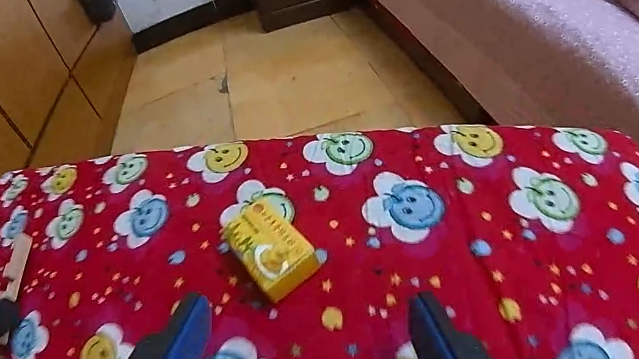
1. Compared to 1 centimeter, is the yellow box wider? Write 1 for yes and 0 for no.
1
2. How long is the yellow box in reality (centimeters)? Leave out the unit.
4.4
